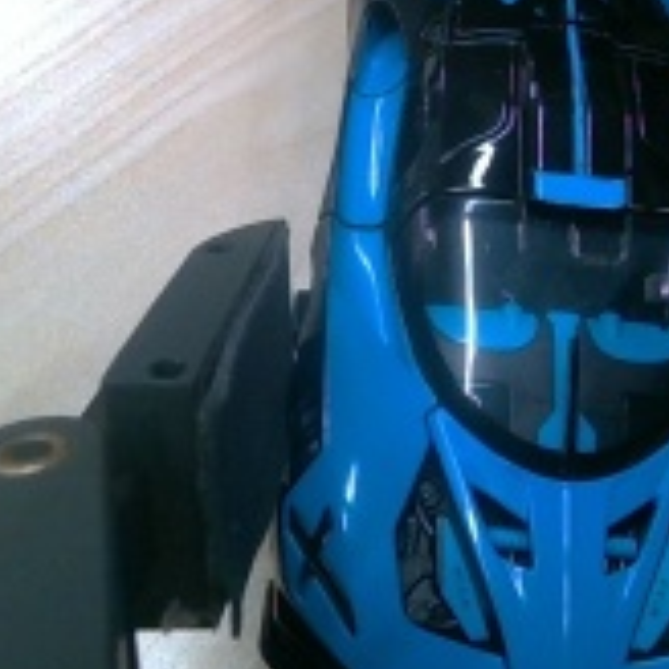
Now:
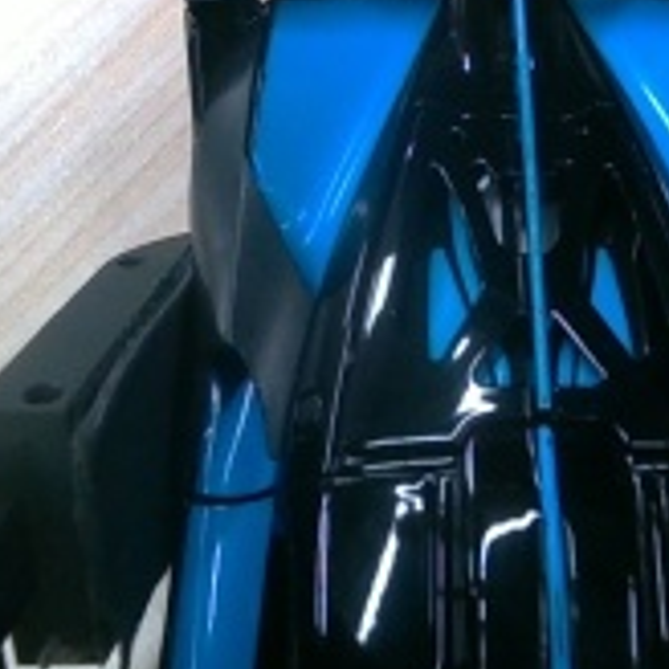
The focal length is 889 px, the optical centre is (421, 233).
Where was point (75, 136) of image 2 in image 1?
out of view
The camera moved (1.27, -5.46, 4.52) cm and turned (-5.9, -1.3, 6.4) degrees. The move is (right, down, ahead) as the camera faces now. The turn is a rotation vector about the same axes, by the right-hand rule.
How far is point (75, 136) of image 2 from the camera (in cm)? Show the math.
Same point in image 1: out of view, so can't triangulate
Estimated depth ≈ 12.9 cm
